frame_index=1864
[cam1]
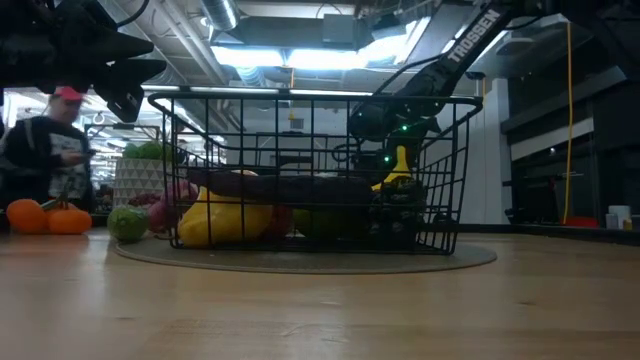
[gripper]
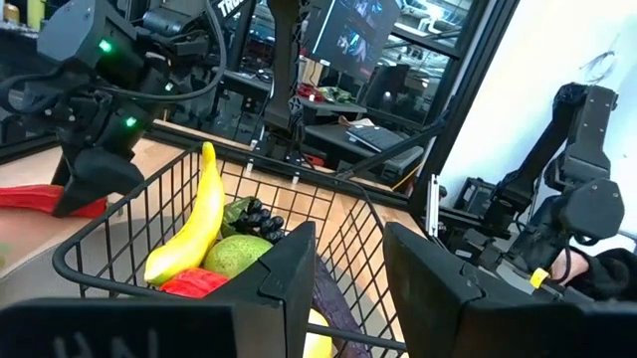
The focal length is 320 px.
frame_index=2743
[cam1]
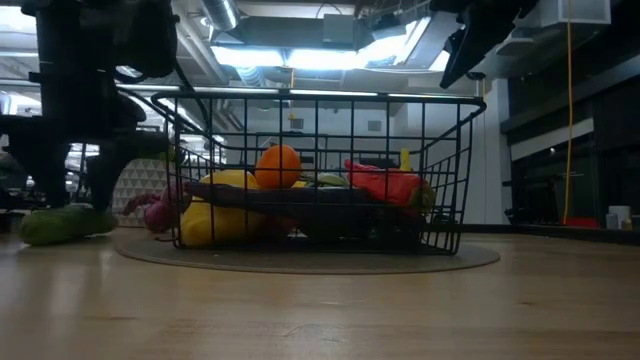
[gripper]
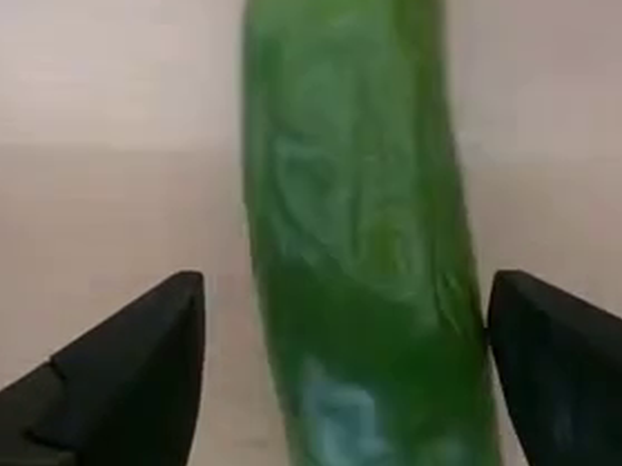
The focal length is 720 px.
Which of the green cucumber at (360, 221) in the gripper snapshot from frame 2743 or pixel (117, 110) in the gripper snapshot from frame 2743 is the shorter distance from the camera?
the green cucumber at (360, 221) in the gripper snapshot from frame 2743
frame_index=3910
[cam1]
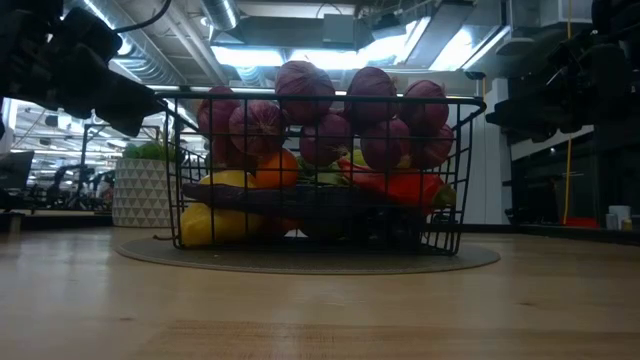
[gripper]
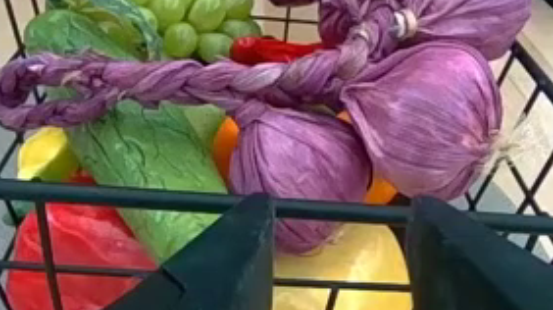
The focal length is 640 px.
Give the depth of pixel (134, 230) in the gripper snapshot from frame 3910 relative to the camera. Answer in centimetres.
20.9 cm
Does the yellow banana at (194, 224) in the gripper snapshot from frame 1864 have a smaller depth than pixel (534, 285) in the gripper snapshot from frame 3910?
nope
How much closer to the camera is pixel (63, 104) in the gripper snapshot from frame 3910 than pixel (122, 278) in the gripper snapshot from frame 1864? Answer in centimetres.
9.8 cm
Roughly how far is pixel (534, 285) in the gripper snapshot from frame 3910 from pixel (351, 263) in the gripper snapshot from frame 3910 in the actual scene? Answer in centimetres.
14.9 cm
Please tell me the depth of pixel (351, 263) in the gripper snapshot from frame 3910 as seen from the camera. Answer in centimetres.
21.8 cm
